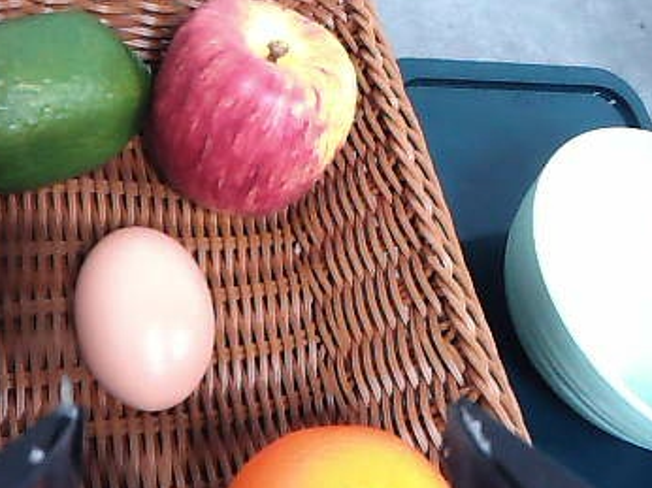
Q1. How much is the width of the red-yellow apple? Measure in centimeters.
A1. 6.7 cm

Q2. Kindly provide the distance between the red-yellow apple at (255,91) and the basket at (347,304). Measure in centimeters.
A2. 9.0 cm

